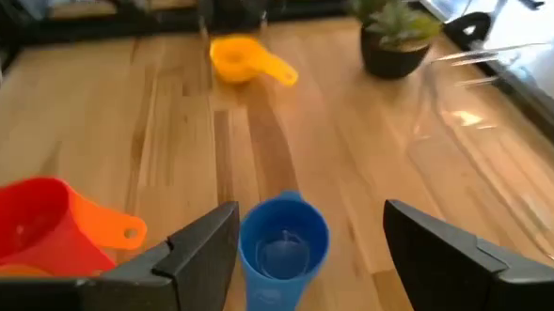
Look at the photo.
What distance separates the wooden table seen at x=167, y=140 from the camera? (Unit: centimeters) 38.6 centimetres
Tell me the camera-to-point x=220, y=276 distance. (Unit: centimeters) 8.4 centimetres
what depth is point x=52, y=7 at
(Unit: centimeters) 59.7 centimetres
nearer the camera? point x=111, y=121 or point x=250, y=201 point x=250, y=201
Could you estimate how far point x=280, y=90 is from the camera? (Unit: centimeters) 44.4 centimetres
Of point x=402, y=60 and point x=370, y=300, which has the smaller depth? point x=370, y=300
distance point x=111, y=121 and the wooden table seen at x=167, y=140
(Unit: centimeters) 9.2 centimetres
